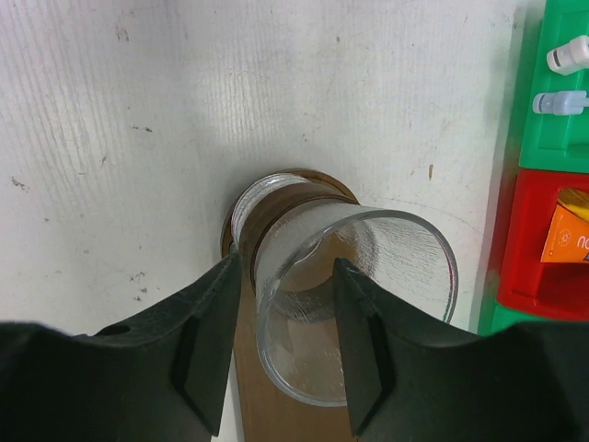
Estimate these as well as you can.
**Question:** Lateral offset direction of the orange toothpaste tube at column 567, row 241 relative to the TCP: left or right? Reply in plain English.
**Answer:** With respect to the fingers, the orange toothpaste tube at column 567, row 241 is located on the right.

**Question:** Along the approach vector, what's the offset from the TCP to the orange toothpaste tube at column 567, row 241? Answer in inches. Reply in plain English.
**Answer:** The along-axis distance from the fingertips to the orange toothpaste tube at column 567, row 241 works out to 3.6 inches.

